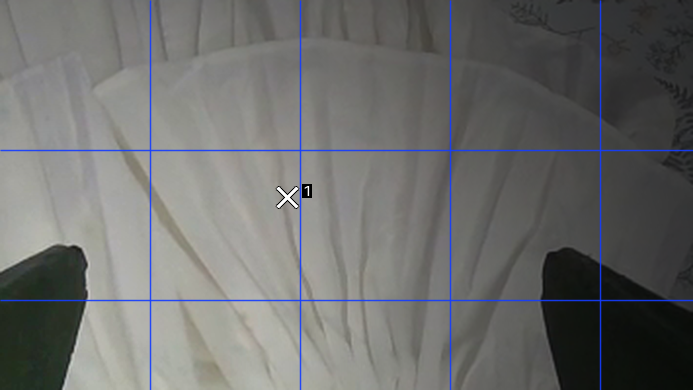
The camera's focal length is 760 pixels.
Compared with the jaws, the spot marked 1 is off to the left.
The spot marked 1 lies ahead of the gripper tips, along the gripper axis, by 14 centimetres.
